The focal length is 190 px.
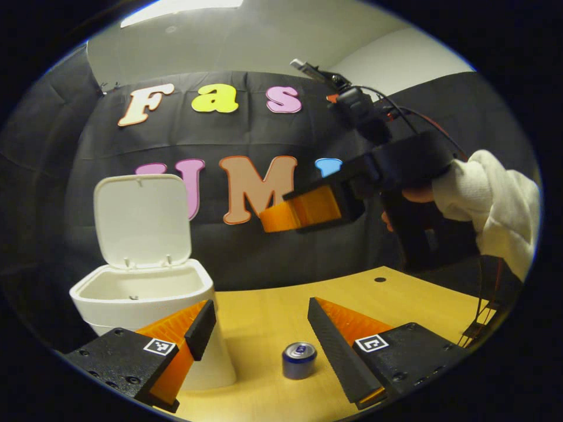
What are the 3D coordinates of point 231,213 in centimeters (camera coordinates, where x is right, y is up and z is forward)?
(-18.6, -1.1, 67.7)

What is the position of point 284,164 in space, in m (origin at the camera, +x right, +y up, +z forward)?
(0.016, 0.214, 0.739)

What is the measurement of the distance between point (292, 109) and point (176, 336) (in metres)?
0.976

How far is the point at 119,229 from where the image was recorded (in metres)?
0.232

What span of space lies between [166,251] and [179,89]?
3.044 ft

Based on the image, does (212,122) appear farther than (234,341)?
Yes

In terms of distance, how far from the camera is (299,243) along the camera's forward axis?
77.8cm

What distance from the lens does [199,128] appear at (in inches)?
25.83

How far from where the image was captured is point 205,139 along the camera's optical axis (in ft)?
2.158

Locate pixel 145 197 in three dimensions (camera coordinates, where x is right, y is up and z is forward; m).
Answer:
(-0.235, 0.027, 0.258)

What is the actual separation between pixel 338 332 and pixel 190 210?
669mm

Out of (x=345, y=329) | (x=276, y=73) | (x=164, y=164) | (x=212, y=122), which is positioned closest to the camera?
(x=345, y=329)

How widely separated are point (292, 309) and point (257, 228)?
36.8 cm

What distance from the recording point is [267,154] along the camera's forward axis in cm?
72.4

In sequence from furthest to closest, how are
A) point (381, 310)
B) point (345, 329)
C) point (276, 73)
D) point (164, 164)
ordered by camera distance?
point (276, 73) → point (164, 164) → point (381, 310) → point (345, 329)

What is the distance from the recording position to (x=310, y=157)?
785 mm

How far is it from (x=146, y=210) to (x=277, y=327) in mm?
467

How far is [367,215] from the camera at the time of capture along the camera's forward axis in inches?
32.35

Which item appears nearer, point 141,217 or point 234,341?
point 141,217

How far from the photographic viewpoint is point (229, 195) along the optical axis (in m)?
0.672

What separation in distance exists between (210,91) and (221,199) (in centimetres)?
65.0

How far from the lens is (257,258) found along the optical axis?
72.7 cm

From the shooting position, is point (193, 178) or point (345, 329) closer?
point (345, 329)
